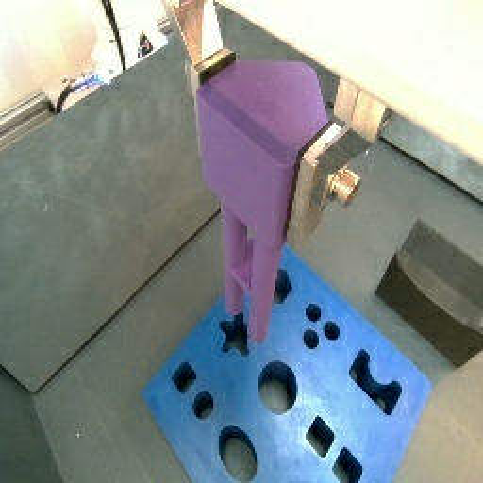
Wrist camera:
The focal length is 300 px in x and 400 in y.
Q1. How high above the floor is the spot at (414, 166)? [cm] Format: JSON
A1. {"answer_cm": 0.0}

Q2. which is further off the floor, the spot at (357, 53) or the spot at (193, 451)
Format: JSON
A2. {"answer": "spot at (357, 53)"}

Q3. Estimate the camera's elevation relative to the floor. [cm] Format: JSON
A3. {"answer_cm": 38.4}

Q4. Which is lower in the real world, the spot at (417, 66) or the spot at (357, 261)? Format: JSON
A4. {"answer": "spot at (357, 261)"}

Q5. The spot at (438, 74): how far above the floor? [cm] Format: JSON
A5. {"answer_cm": 34.8}

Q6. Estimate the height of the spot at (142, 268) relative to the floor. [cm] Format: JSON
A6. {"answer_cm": 2.1}

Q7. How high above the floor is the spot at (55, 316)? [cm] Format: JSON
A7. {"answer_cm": 4.9}

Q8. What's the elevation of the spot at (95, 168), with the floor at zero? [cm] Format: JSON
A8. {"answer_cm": 13.0}

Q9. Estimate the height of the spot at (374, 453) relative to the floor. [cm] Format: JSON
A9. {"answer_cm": 5.0}

